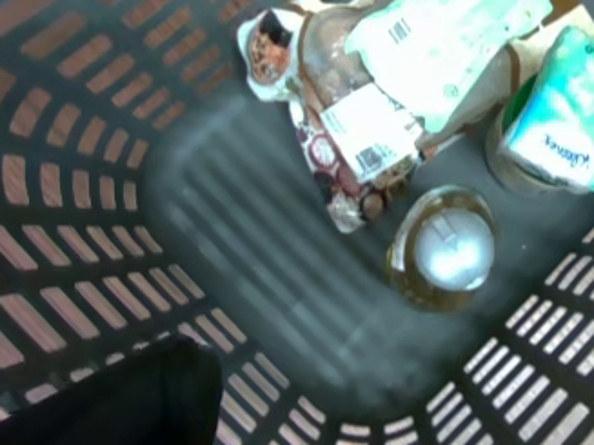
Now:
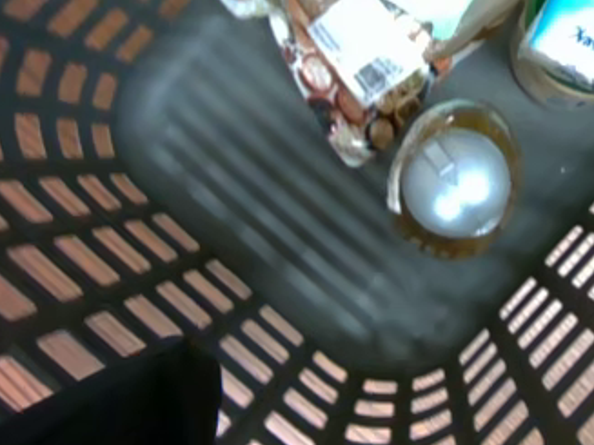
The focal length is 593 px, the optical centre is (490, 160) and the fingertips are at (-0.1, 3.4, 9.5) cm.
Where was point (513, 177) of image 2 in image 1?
[496, 247]
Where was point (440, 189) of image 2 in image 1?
[442, 252]
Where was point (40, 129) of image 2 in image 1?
[89, 183]
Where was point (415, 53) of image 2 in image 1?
[408, 141]
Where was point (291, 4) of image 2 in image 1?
[308, 93]
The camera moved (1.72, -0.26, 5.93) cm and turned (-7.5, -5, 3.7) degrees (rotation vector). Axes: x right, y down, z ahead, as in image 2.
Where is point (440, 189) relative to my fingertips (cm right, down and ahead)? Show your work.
Same point in image 1: (442, 252)
Lens distortion: small
Without the rotation = (442, 252) rotated by (7.5, 5, -3.7) degrees = (498, 175)
Shift in x = 498 - 440 = 58 px
Pixels from centre = 498 - 490 = 8 px
Depth = (focal length · move right - pixels from centre · move ahead) / shift = (593 · 1.72 - 8 · 5.93) / 58 = (1019.96 - 47.44) / 58 = 972.52 / 58 = 16.8 cm
Right of the camera = (x - centre x) · depth / focal length = (440 - 490) · 16.8 / 593 = -1.4 cm
Down from the camera = (y - centre y) · depth / focal length = (189 - 160) · 16.8 / 593 = 0.8 cm
From the fingertips = (right, down, depth) - fingertips = (-1.4, 0.8, 16.8) - (-0.1, 3.4, 9.5) = (-1.3, -2.6, 7.3) cm
Between the fingers? no
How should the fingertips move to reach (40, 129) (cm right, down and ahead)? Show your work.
Same point in image 1: (89, 183)
Lens distortion: small
Without the rotation = (89, 183) rotated by (7.5, 5, -3.7) degrees = (160, 129)
Shift in x = 160 - 40 = 120 px
Pixels from centre = 160 - 490 = -330 px
Depth = (focal length · move right - pixels from centre · move ahead) / shift = (593 · 1.72 - (-330) · 5.93) / 120 = (1019.96 - (-1956.9)) / 120 = 2976.86 / 120 = 24.8 cm
Right of the camera ≈ -19.1 cm
Down from the camera ≈ -1.3 cm
From the fingertips = (right, down, depth) - fingertips = (-19.1, -1.3, 24.8) - (-0.1, 3.4, 9.5) = (-19.0, -4.7, 15.3) cm
Between the fingers? no
